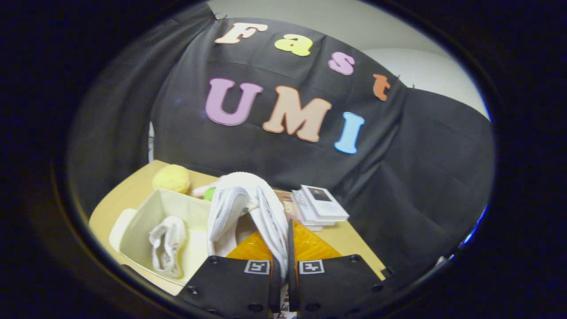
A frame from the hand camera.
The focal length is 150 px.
pixel (403, 183) depth value (millimetres) = 841
pixel (356, 242) depth from viewpoint (millimetres) = 547
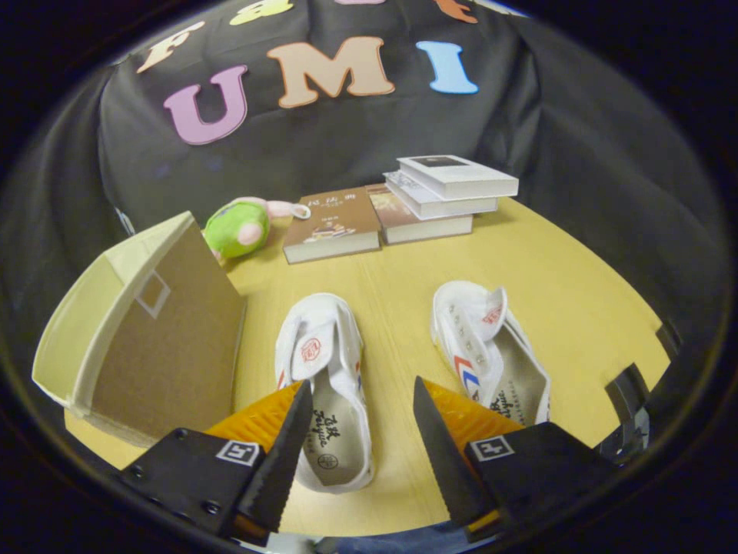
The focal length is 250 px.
pixel (441, 431) depth value (millimetres) = 83
pixel (360, 418) depth from viewpoint (millimetres) = 160
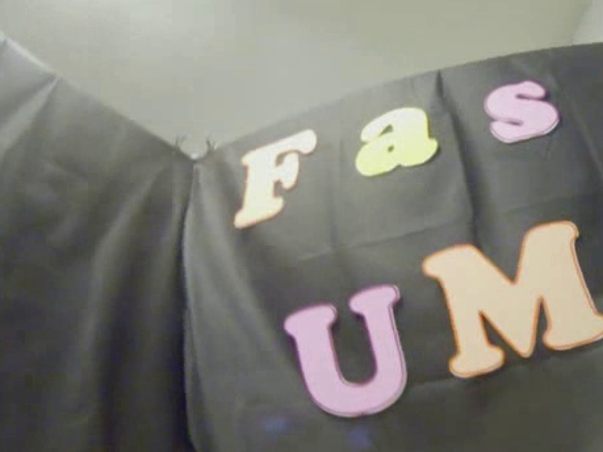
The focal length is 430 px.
pixel (279, 84) depth value (millimetres) = 1642
pixel (301, 116) depth from viewpoint (millimetres) = 1463
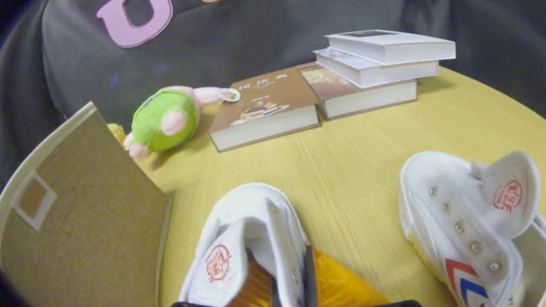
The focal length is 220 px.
pixel (461, 144) depth value (millimetres) = 211
pixel (317, 56) depth from viewpoint (millimetres) = 495
